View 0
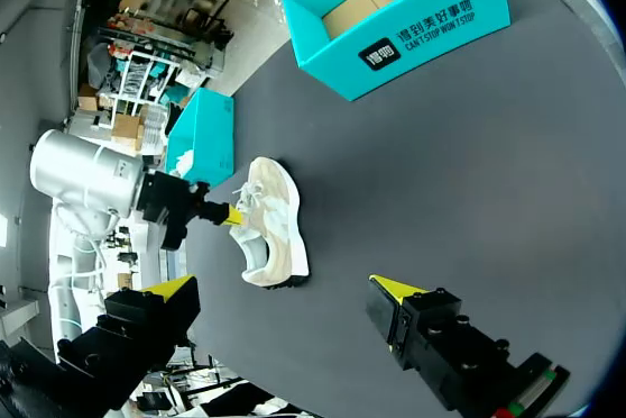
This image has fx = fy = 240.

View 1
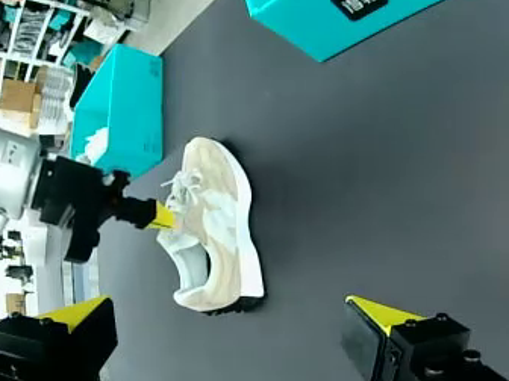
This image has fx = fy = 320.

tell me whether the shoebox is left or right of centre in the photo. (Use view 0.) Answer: Left.
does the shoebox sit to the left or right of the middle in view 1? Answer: Left.
